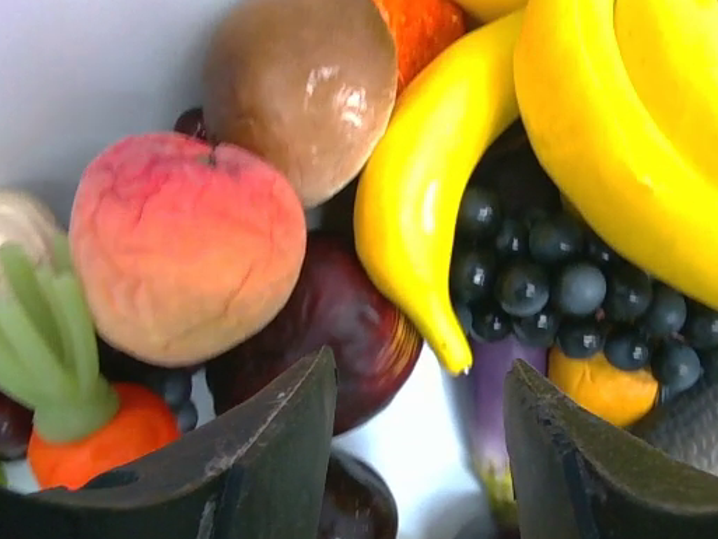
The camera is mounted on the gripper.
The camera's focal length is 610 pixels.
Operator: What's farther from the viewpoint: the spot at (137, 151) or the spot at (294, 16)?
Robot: The spot at (294, 16).
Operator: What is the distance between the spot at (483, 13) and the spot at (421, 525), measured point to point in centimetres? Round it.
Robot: 22 centimeters.
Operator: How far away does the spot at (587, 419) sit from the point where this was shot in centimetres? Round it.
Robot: 10 centimeters.
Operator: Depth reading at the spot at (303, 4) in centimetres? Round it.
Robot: 19 centimeters.
